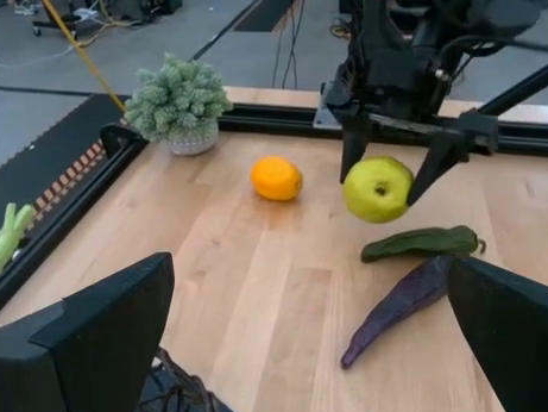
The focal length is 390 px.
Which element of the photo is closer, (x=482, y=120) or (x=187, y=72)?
(x=482, y=120)

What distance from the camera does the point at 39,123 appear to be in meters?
2.59

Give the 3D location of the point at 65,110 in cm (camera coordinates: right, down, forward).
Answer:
(-147.2, -67.7, 270.7)

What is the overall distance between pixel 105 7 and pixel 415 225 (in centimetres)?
484.6

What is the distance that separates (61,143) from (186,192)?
2156mm

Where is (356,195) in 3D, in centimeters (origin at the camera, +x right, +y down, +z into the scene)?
(8.6, -1.0, 40.3)

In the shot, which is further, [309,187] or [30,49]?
[30,49]

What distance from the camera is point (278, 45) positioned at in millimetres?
3344

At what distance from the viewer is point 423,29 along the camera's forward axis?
37.3 cm

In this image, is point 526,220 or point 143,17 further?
point 143,17

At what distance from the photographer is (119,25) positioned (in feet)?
13.70

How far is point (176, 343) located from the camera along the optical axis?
1.247 feet

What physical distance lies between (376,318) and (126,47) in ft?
12.93

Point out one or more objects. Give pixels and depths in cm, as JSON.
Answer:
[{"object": "purple eggplant", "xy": [395, 305], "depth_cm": 37.8}, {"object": "green apple", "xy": [377, 188], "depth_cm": 39.8}, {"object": "orange", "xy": [276, 179], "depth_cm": 51.6}, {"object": "green cucumber", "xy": [421, 242], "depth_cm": 43.0}]

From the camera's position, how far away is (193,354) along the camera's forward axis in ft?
1.22

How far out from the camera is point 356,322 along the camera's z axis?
1.273ft

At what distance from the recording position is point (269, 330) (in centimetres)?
38.7

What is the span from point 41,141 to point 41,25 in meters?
2.68
